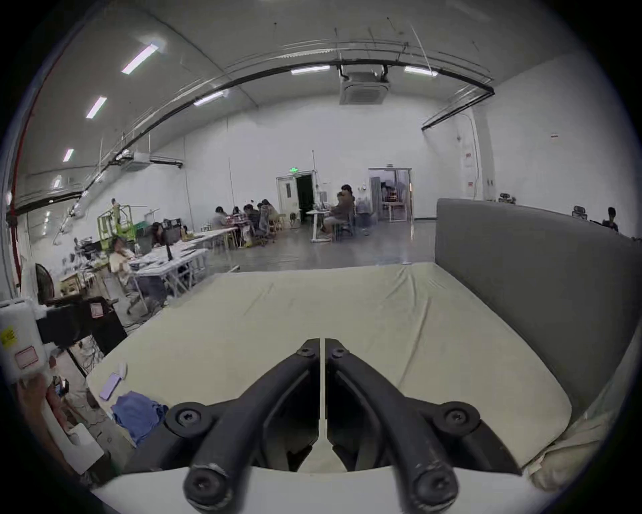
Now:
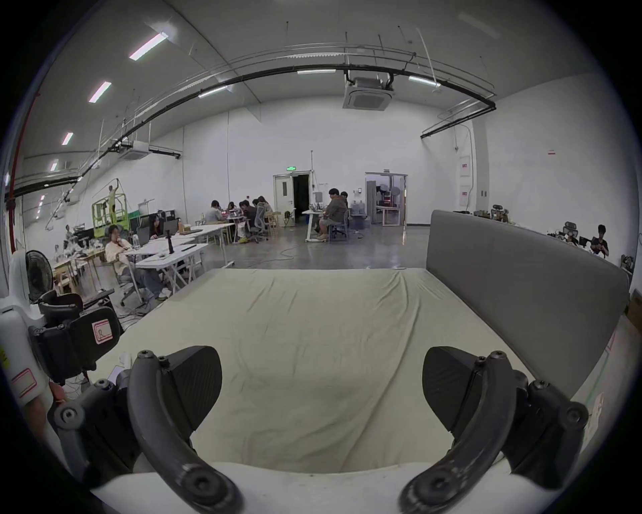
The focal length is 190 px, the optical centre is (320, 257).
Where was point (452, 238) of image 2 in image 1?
[460, 227]
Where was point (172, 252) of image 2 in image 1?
[171, 259]
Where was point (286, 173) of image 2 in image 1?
[289, 174]
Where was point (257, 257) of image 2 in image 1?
[263, 260]
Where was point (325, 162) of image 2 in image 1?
[327, 161]
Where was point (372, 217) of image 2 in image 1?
[379, 214]
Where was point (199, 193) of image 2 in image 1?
[203, 200]
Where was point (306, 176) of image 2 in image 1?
[309, 176]
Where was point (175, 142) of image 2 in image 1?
[176, 151]
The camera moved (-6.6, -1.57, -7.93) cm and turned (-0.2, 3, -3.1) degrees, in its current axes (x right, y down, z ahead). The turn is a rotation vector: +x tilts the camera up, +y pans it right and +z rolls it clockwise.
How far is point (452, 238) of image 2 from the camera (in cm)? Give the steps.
Same point in image 1: (460, 227)
Lens distortion: too large to triangulate
Estimated depth ≈ 107.1 cm
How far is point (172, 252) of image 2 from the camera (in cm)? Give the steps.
Same point in image 1: (171, 259)
Lens distortion: too large to triangulate
Estimated depth ≈ 129.6 cm
